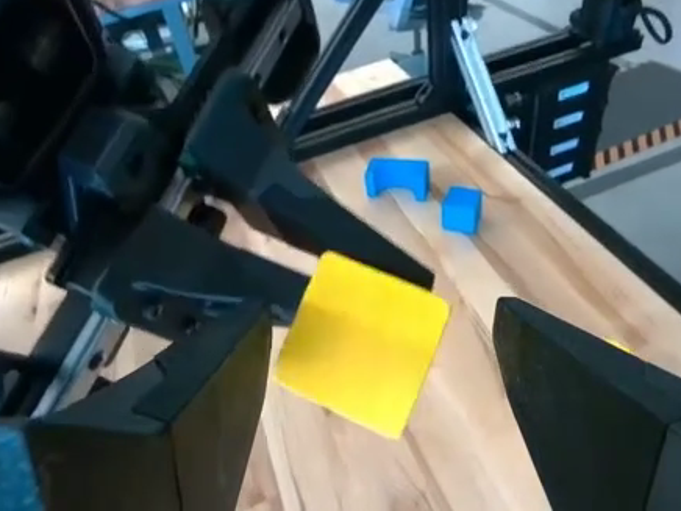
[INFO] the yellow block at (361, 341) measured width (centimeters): 3
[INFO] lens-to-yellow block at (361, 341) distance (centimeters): 10
